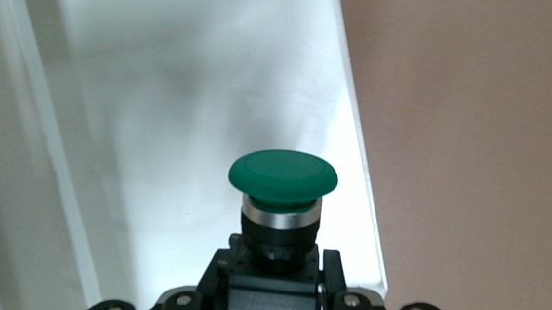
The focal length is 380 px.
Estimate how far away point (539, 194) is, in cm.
35.8
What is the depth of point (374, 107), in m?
0.346
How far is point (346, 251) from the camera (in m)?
0.284
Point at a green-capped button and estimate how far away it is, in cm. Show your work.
Position in the image: (275, 176)
Opposite edges: (229, 173), (337, 181)
Size in pixels = √((337 - 229)² + (181 - 173)²) = 108 px
Physical size ≈ 3.9 cm
Distance from the camera = focal length · physical size / size in pixels = 380 · 3.9 / 108 = 13.7 cm
